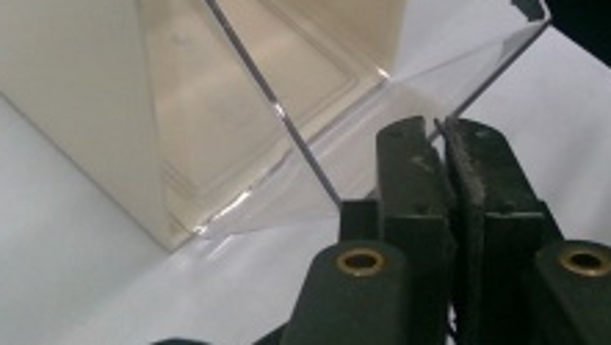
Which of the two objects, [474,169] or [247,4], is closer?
[474,169]

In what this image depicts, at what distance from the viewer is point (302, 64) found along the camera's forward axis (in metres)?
0.271

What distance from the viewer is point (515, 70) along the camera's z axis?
311 millimetres

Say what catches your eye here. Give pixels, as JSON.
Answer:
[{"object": "thin clear plastic panel", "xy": [396, 37]}]

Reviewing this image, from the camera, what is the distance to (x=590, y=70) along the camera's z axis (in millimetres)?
328

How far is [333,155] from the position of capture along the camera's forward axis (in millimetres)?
248

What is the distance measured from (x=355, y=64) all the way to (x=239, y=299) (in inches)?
5.03

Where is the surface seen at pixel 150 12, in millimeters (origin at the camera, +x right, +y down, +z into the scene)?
(-65, -68, 263)

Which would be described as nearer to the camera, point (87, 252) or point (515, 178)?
point (515, 178)

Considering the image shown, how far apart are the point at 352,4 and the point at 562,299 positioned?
8.89 inches

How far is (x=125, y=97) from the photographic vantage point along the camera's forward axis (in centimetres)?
16.5

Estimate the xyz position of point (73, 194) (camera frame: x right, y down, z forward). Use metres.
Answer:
(-0.077, 0.007, 0.211)

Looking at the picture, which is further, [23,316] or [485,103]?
[485,103]

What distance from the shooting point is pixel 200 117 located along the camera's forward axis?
0.783 feet

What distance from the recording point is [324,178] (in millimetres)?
136

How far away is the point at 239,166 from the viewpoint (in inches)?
9.08

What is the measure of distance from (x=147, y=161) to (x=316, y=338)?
0.413 feet

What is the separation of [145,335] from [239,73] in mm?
116
